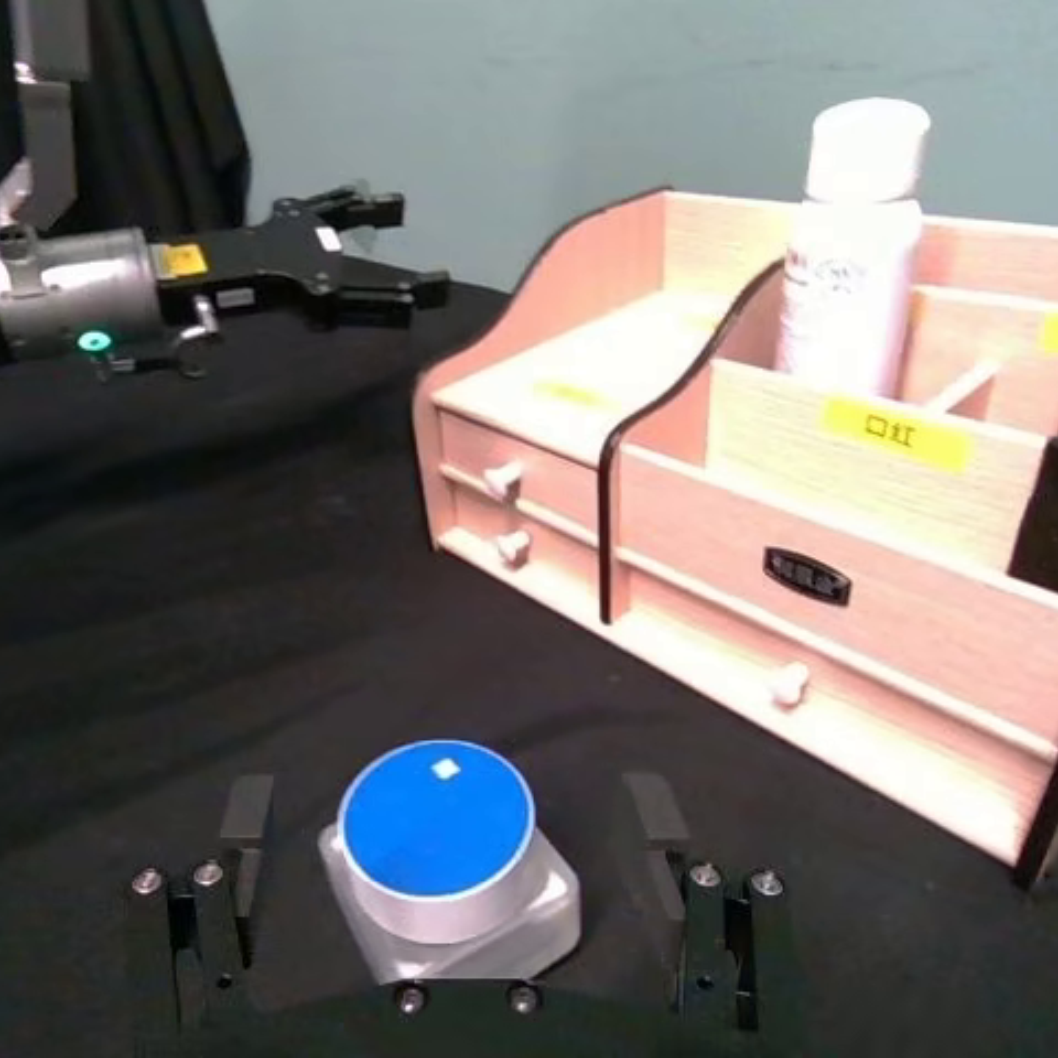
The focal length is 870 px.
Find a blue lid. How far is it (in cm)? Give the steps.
Position in the image: (441, 814)
Edge pixels: (340, 818), (534, 818)
Apparent size = 534 - 340 = 194 px
Physical size ≈ 5.3 cm
Distance from the camera = focal length · physical size / apparent size = 870 · 5.3 / 194 = 23.8 cm
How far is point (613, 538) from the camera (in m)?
0.346
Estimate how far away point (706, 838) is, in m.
0.285
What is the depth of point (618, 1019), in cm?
10.3
